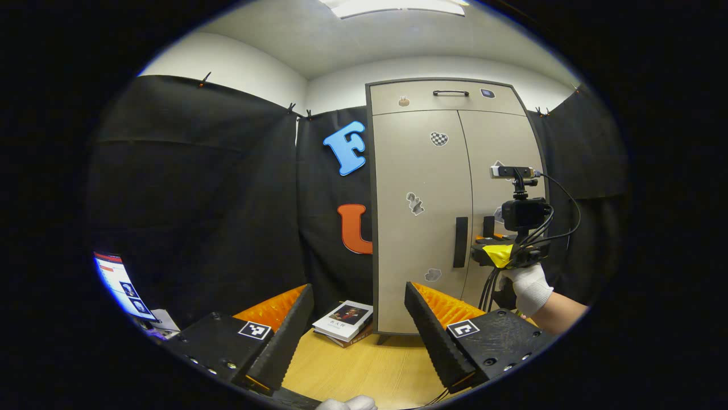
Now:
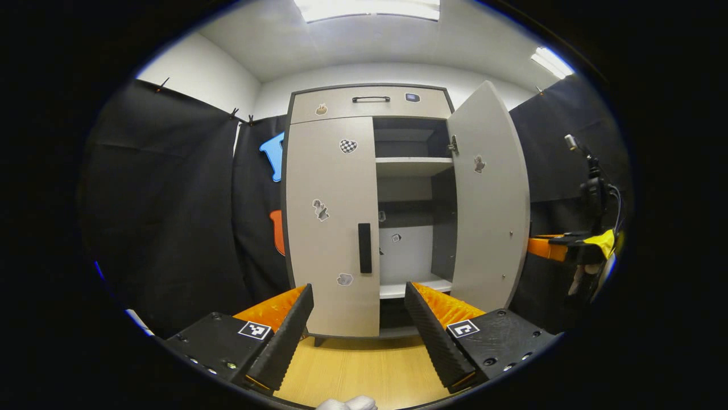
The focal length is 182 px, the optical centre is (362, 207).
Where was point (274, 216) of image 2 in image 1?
[343, 211]
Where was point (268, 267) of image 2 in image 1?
[332, 263]
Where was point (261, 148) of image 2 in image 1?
[325, 142]
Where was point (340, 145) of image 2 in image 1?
[431, 138]
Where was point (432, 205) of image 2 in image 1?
hidden
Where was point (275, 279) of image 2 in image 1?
[338, 275]
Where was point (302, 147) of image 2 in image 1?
[390, 139]
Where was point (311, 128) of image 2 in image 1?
[397, 120]
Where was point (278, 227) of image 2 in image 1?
[346, 222]
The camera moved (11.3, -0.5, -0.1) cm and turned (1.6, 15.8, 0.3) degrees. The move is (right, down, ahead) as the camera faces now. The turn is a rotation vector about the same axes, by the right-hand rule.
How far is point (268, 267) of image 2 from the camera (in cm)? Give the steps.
In image 1: (332, 263)
Lens distortion: too large to triangulate
Depth by eye ≈ 89.3 cm
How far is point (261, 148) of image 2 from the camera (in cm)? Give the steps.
In image 1: (325, 142)
Lens distortion: too large to triangulate
Depth by eye ≈ 89.6 cm
